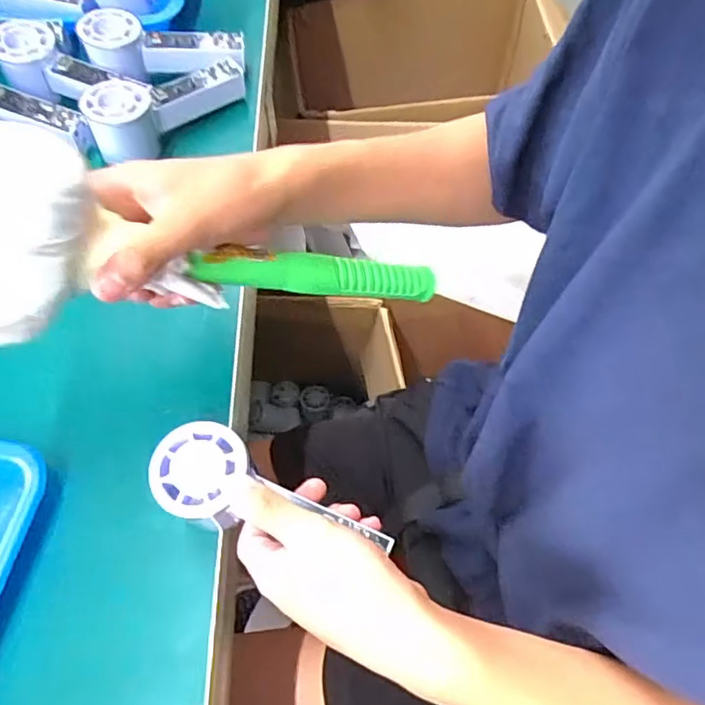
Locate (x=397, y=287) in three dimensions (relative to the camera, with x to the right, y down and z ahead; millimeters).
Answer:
(36, -53, 458)

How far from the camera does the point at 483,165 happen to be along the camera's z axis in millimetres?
404

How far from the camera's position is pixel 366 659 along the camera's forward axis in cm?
29.3

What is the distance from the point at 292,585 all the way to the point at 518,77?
1.521 m

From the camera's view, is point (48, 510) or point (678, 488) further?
point (48, 510)

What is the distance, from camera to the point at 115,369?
0.431 meters

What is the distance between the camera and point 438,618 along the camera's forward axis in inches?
11.31

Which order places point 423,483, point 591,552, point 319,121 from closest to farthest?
point 591,552, point 423,483, point 319,121

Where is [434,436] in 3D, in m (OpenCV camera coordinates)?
(0.082, 0.084, 0.571)

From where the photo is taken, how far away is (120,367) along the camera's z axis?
1.419ft

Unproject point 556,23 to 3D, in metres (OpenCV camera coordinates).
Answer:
(0.487, -0.787, 1.367)

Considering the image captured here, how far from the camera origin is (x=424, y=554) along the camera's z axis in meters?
0.537

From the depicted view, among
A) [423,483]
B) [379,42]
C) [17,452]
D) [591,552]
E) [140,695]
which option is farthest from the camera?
[379,42]

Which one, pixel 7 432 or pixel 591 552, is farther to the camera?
pixel 7 432

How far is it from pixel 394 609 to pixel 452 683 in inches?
1.68

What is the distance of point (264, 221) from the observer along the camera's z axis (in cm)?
35.0

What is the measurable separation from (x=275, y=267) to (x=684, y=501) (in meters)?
0.268

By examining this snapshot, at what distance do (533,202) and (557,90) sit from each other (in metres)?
0.081

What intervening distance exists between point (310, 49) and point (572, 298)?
123.8 centimetres

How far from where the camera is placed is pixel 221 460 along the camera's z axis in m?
0.348

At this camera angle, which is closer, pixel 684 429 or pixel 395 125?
pixel 684 429

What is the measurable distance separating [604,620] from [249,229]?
29.0 centimetres

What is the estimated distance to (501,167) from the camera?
38.2 cm
